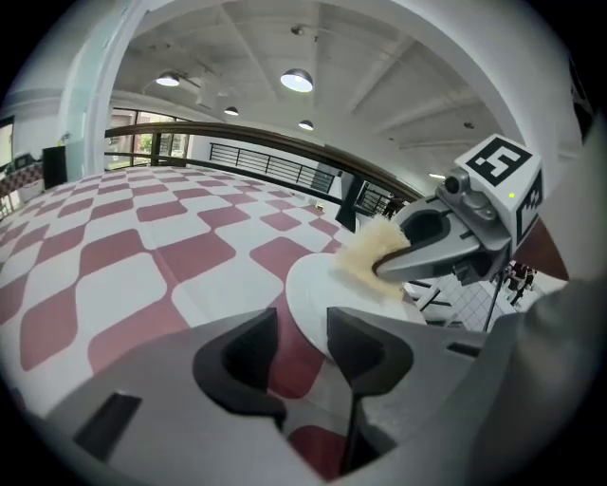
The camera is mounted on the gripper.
[request] Where in the image do you see the plate, and how far from the camera (in cm)?
[reply] (318,289), 15.4 centimeters
